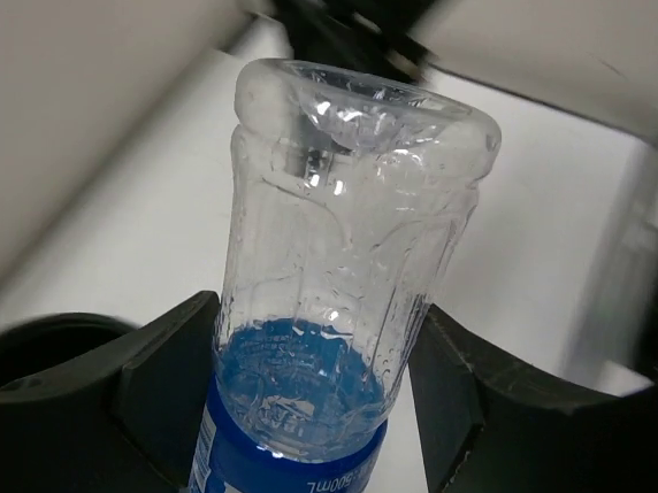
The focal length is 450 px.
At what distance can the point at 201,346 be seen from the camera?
12.9 centimetres

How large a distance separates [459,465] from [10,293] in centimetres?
72.2

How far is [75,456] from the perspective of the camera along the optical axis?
0.066 metres

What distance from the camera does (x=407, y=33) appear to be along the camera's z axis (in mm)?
262

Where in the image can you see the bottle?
[336, 316]

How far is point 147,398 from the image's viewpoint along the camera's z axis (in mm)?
92

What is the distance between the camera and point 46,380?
0.077m

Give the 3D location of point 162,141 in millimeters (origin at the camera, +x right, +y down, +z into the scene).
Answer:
(-268, -169, 728)

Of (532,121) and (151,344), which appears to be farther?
(532,121)

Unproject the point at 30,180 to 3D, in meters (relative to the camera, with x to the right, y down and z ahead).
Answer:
(-0.406, -0.089, 0.608)

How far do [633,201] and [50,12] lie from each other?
0.792 m

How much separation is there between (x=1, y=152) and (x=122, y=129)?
194 millimetres

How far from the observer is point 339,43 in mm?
230

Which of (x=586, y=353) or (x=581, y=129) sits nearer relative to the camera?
(x=586, y=353)

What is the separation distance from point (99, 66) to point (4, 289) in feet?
1.128

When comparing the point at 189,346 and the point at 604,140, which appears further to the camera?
the point at 604,140

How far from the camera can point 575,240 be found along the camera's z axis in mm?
603

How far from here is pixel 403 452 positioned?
0.506m
